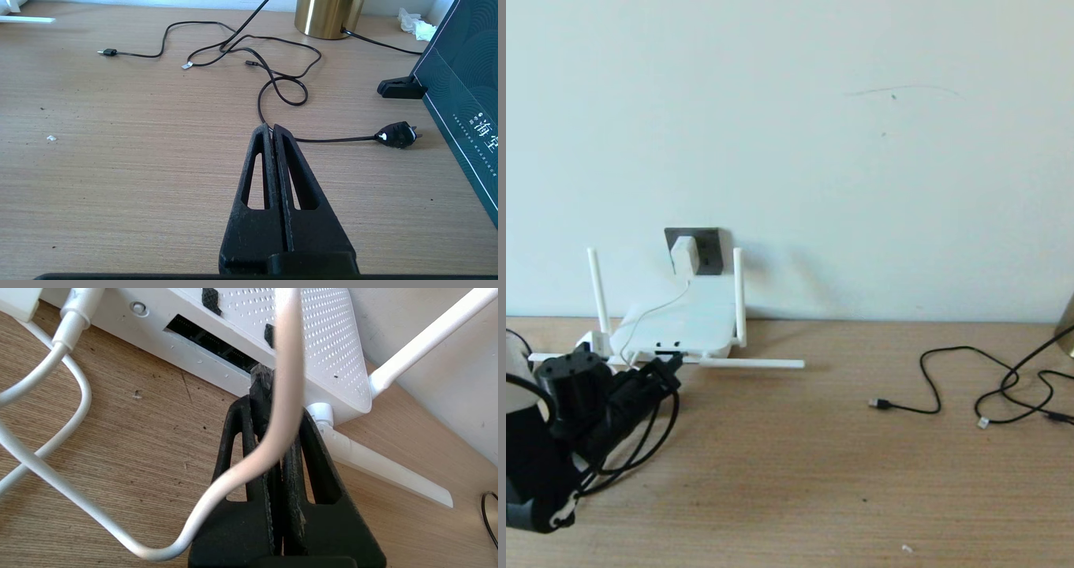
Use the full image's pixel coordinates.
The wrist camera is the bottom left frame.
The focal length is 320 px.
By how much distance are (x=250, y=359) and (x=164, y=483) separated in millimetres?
67

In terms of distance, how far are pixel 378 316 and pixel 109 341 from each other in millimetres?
233

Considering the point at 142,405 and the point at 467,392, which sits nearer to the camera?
the point at 142,405

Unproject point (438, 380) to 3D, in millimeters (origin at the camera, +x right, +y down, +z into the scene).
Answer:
(214, -53, 357)

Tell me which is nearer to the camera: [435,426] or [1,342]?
[1,342]

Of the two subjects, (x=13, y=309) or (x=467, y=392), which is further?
(x=467, y=392)

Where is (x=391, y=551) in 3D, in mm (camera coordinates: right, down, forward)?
(102, 88, 229)

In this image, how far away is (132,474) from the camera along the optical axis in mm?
120

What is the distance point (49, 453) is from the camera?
0.337ft

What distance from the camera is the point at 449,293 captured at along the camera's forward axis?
0.254 meters

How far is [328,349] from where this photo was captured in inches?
7.02

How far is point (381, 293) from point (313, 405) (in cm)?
14.6

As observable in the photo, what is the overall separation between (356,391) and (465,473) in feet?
0.993

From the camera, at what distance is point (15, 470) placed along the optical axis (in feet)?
0.309

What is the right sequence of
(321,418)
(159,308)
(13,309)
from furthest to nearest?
(321,418)
(159,308)
(13,309)

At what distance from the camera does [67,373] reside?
0.115 meters

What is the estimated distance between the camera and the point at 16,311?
87 millimetres

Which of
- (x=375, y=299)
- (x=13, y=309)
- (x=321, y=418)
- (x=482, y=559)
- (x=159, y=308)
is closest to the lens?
(x=13, y=309)

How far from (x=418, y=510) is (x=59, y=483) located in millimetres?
281

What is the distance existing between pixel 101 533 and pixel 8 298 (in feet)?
0.252

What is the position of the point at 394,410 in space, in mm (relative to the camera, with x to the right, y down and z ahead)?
(144, -17, 315)

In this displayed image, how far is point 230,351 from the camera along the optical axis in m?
0.139

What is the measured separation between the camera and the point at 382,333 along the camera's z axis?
0.950ft
